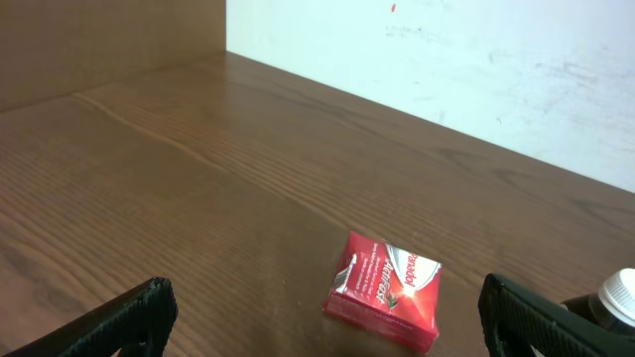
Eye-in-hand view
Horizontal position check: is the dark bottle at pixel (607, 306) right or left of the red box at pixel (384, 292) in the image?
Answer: right
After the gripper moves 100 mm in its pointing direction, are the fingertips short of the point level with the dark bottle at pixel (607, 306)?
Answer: no
